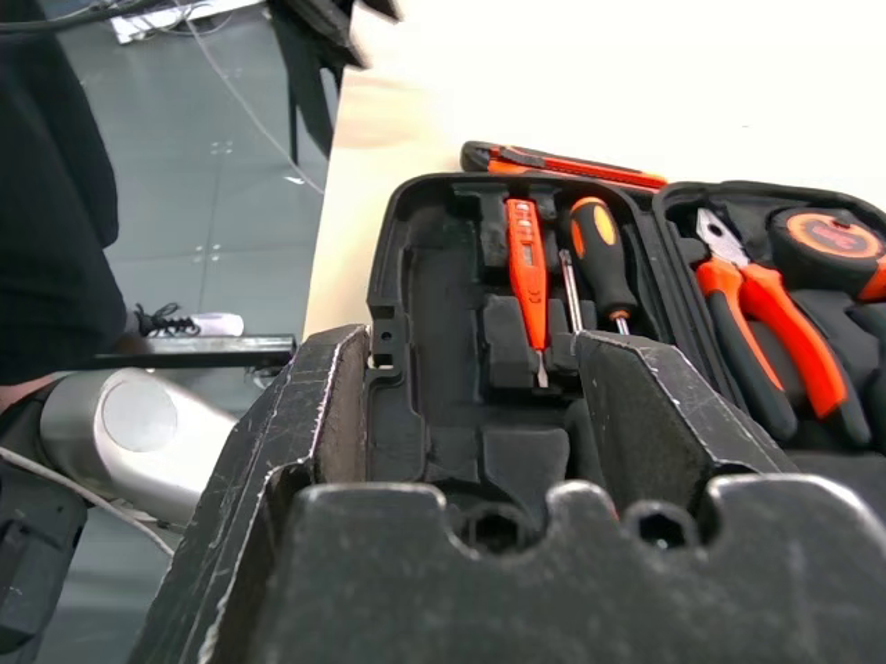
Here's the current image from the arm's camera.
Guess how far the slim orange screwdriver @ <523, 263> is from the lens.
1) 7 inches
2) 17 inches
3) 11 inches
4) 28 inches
3
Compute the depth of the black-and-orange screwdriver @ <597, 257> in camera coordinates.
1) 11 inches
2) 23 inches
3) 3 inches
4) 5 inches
1
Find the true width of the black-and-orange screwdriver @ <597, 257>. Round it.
1 inch.
